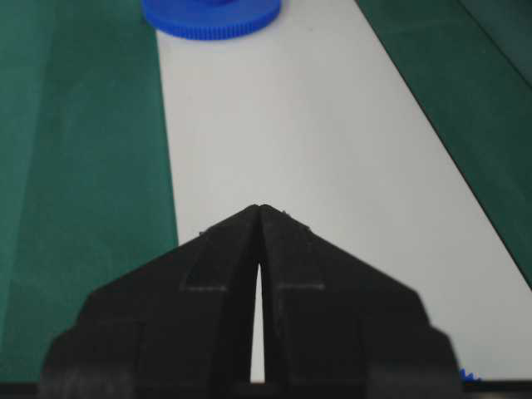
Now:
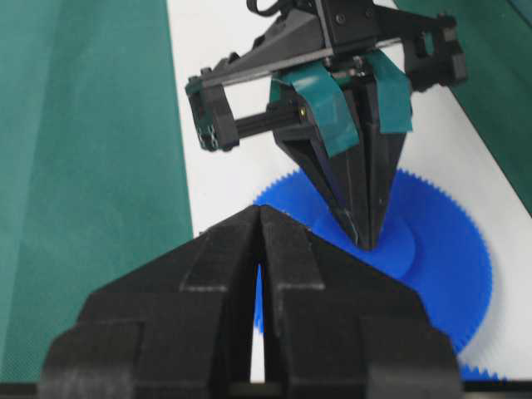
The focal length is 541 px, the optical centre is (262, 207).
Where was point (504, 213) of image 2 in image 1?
[482, 248]
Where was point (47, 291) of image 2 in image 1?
[37, 330]
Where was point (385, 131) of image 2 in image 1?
moved
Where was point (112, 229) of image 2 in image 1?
[101, 267]
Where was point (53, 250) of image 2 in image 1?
[43, 289]
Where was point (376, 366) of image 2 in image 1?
on the gripper
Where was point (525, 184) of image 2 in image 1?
[502, 219]
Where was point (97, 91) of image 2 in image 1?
[86, 127]
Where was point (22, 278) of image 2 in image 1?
[13, 318]
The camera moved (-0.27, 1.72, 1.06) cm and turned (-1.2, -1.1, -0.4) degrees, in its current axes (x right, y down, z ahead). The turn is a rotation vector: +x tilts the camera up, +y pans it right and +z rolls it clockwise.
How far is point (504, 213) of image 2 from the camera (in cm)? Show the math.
Same point in image 1: (482, 248)
Lens distortion: small
With the camera's turn undone = (482, 248) rotated by (1.2, 1.1, 0.4) degrees = (494, 238)
Shift in y = 238 − 213 = 25 px
Pixels from centre = 238 − 207 = 31 px
Depth = (focal length × move down − pixels from centre × move ahead) ÷ shift = (541 × 1.72 − 31 × 1.06) ÷ 25 = (930.52 − 32.86) ÷ 25 = 897.66 ÷ 25 = 35.9 cm
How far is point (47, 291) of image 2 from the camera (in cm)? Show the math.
Same point in image 1: (37, 330)
Lens distortion: small
With the camera's turn undone = (37, 330) rotated by (1.2, 1.1, 0.4) degrees = (49, 316)
Shift in y = 316 − 291 = 25 px
Pixels from centre = 316 − 207 = 109 px
Depth = (focal length × move down − pixels from centre × move ahead) ÷ shift = (541 × 1.72 − 109 × 1.06) ÷ 25 = (930.52 − 115.54) ÷ 25 = 814.98 ÷ 25 = 32.6 cm
